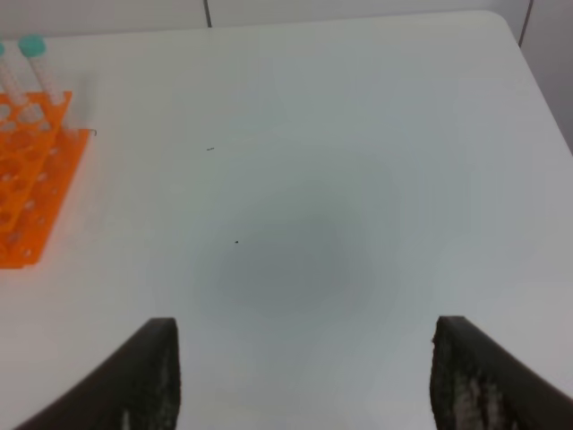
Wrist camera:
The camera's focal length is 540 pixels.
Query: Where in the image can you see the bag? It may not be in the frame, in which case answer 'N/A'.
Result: N/A
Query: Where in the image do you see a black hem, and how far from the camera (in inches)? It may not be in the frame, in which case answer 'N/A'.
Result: N/A
Query: distance from the surface at (461, 333) to the rack at (32, 197)? No need to be exact. It may not be in the frame, in which case answer 'N/A'.
Result: Best guess: 17 in.
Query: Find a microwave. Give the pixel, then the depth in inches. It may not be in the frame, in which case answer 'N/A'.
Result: N/A
